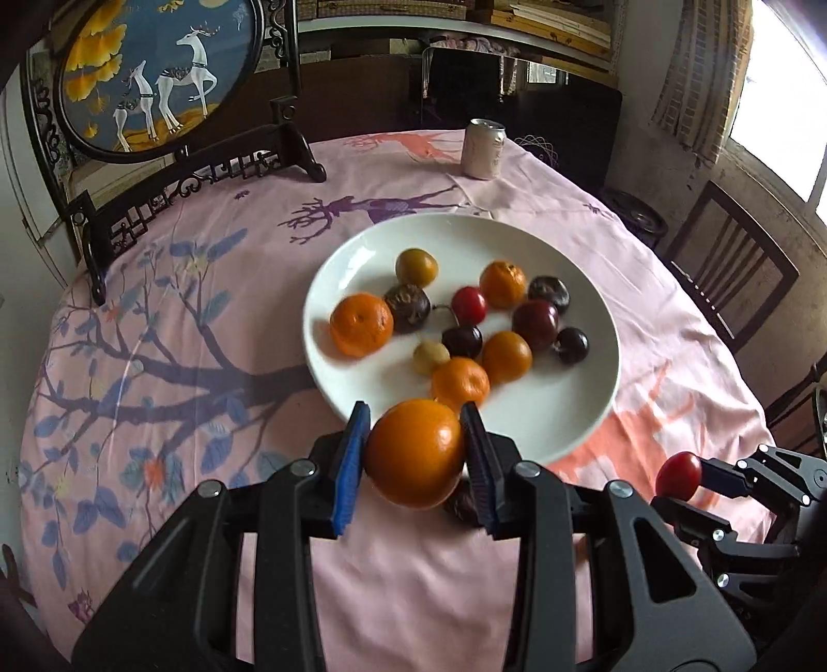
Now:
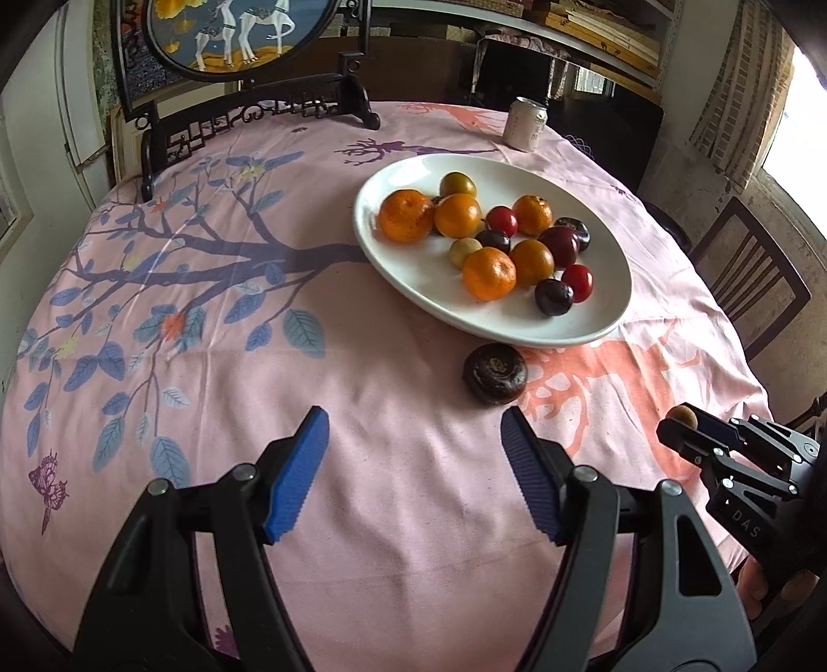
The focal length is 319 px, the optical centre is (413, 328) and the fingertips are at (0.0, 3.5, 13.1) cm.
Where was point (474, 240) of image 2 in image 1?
[440, 346]
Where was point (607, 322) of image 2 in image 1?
[597, 410]
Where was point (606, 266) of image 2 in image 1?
[588, 325]
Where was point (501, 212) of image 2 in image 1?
[467, 295]
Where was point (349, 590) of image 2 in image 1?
out of view
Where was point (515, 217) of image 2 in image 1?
[484, 296]
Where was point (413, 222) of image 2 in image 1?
[369, 339]
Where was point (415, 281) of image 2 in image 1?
[380, 403]
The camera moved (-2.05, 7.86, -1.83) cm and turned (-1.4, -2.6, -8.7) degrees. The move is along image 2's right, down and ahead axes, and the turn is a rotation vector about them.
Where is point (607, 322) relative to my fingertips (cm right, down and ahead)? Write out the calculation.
In image 1: (597, 410)
Lens distortion: too large to triangulate
Depth ≈ 20.3 cm
Right of the camera ≈ 14.3 cm
Down from the camera ≈ -0.4 cm
From the fingertips = (right, down, depth) - fingertips = (14.3, -0.4, 20.3) - (0.0, 3.5, 13.1) = (14.3, -3.9, 7.2) cm
Is that point where the fingertips would close? no
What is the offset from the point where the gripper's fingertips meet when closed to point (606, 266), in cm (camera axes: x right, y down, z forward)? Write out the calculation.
In image 1: (588, 325)
Lens distortion: too large to triangulate
Depth ≈ 26.1 cm
Right of the camera ≈ 18.5 cm
Down from the camera ≈ -5.9 cm
From the fingertips = (right, down, depth) - fingertips = (18.5, -5.9, 26.1) - (0.0, 3.5, 13.1) = (18.5, -9.4, 13.0) cm
Is that point where the fingertips would close? no
